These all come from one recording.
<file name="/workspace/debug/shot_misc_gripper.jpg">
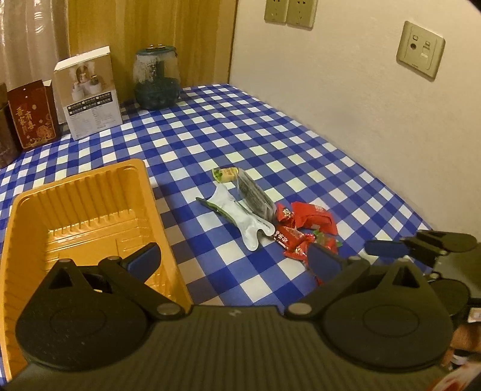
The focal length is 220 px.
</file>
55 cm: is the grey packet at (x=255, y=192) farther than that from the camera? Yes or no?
No
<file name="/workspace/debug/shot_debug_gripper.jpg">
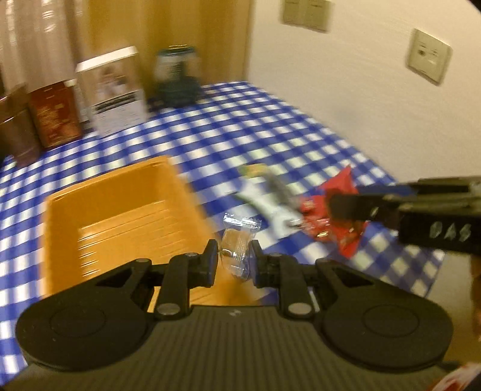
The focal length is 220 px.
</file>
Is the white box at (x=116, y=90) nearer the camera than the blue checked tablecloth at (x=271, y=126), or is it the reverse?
Should be the white box.
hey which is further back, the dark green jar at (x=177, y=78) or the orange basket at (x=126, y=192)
Probably the dark green jar.
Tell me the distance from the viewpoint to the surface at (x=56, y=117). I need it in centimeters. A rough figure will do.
Roughly 39 cm.
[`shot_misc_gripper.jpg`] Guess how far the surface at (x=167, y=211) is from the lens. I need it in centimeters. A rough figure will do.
It's roughly 31 cm from the lens.
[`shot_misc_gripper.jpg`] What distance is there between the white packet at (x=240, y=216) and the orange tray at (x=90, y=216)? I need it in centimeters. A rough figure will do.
It comes to 22 cm.
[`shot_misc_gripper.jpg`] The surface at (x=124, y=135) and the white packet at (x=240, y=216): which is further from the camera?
The surface at (x=124, y=135) is the farther one.
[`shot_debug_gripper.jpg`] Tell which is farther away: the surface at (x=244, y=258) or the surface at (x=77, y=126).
The surface at (x=77, y=126) lies farther out.
